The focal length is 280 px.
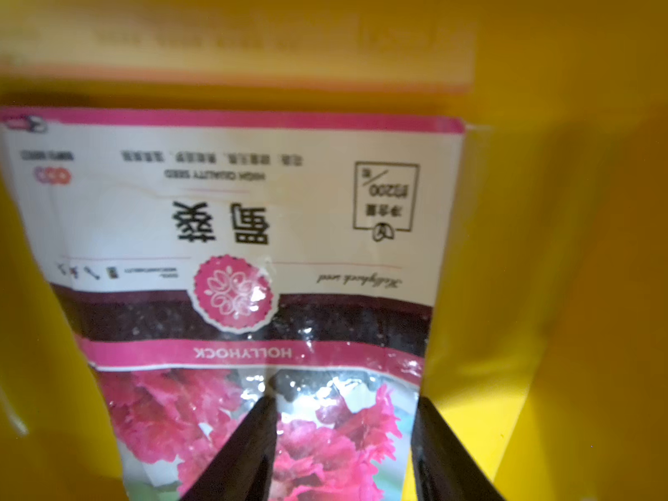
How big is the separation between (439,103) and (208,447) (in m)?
0.13

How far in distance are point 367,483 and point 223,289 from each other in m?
0.09

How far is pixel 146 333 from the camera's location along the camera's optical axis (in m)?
0.09

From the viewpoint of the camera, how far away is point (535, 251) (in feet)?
0.25

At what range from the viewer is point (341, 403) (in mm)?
97

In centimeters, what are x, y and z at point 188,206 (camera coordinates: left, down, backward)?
(3.7, -1.1, -7.3)

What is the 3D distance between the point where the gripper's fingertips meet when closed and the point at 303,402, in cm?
1.3

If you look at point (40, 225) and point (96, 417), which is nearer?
point (40, 225)

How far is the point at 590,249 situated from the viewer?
7.3 centimetres

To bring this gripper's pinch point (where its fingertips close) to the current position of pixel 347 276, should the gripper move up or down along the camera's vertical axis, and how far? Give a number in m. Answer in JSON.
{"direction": "up", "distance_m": 0.044}

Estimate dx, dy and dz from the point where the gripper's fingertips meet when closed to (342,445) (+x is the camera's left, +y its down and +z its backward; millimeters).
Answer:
(-1, 16, -8)

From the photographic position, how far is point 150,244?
0.253 feet

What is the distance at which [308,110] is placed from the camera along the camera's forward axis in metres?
0.07

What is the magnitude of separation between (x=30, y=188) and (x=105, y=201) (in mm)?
19

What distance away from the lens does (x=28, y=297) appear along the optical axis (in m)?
0.09

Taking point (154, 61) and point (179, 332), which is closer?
point (154, 61)

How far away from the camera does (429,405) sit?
85 millimetres

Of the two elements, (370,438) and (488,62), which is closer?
(488,62)

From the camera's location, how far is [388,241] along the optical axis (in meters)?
0.08

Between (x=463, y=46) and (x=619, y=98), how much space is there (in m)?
0.04

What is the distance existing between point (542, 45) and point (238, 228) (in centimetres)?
7.9

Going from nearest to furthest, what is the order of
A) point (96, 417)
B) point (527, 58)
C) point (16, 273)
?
point (527, 58)
point (16, 273)
point (96, 417)

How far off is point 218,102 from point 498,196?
0.07 m

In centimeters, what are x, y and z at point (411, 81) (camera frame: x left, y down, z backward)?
(-1.8, -3.6, -6.4)

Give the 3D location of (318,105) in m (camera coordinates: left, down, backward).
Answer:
(0.004, -0.032, -0.067)

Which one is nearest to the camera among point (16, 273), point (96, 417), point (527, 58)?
point (527, 58)

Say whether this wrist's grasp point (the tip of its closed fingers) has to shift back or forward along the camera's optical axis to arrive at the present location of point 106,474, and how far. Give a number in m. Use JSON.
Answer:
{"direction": "forward", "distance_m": 0.031}
